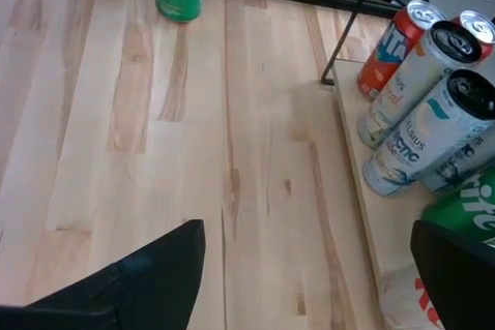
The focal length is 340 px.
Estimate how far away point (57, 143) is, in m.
0.372
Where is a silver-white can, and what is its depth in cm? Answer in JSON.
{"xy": [445, 52], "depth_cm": 30.5}
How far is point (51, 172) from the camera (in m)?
0.356
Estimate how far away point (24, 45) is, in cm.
41.6
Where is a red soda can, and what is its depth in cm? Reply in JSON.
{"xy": [419, 13], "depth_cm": 37.7}
